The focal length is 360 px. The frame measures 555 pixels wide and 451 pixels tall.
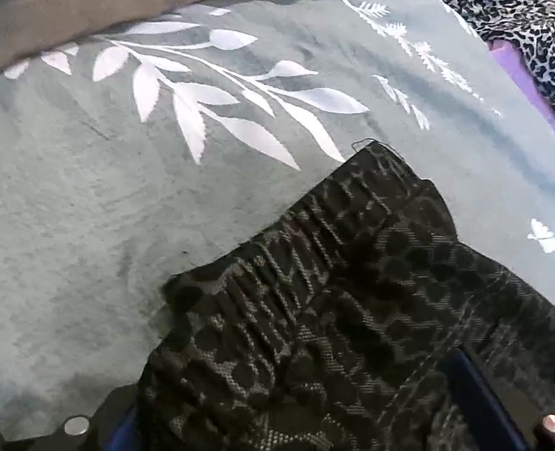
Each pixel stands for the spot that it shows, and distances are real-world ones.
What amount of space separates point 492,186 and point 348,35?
19.5 centimetres

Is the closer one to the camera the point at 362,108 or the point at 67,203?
the point at 67,203

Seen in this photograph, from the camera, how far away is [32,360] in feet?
0.29

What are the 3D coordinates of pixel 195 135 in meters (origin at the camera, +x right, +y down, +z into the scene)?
(-0.040, -0.044, 0.170)

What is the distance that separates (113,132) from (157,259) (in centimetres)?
6.6

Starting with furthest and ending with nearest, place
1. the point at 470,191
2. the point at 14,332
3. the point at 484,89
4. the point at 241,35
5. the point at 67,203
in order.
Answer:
1. the point at 484,89
2. the point at 470,191
3. the point at 241,35
4. the point at 67,203
5. the point at 14,332

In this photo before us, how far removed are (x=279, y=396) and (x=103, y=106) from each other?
0.15 meters

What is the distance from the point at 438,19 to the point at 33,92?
1.764 ft

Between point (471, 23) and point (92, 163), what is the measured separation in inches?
41.55

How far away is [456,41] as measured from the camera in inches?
17.46

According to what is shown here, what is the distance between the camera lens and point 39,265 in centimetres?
10.6

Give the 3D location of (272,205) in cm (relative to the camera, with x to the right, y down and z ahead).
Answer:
(-0.3, -0.9, 16.8)

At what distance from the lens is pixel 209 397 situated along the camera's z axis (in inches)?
3.28

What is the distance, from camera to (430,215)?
14.6cm

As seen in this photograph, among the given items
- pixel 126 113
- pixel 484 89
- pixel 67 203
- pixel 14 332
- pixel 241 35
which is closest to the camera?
pixel 14 332

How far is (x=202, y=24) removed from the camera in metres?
0.21

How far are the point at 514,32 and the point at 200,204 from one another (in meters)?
0.93

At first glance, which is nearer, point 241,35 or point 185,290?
point 185,290

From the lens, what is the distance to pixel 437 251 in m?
0.13

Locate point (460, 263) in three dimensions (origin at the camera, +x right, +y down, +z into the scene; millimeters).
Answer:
(72, 14, 129)

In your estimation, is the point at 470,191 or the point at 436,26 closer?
the point at 470,191

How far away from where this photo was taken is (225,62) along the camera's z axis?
0.20 m

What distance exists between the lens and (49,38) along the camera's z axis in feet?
0.49
